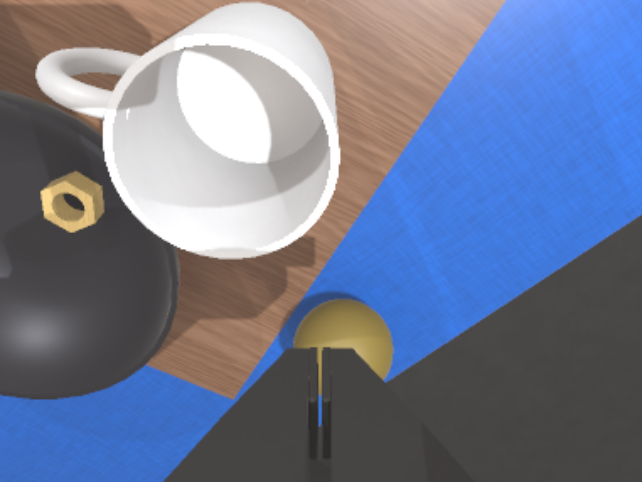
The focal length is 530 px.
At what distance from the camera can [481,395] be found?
1.309m

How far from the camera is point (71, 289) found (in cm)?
31.1

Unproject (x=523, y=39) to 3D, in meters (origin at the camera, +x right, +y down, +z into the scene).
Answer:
(0.095, -0.093, 0.249)

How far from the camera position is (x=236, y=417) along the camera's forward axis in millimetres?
96

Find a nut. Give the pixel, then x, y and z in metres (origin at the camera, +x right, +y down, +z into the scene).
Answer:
[68,213], at (-0.132, -0.014, 0.281)

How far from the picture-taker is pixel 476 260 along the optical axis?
12.11 inches

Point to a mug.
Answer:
[214, 128]

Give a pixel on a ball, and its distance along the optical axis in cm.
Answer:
(347, 331), 27.9 cm

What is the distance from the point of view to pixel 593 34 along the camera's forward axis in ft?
0.813

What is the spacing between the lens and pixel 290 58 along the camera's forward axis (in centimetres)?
16.6

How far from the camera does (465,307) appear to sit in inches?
12.76

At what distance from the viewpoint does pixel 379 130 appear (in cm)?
27.0
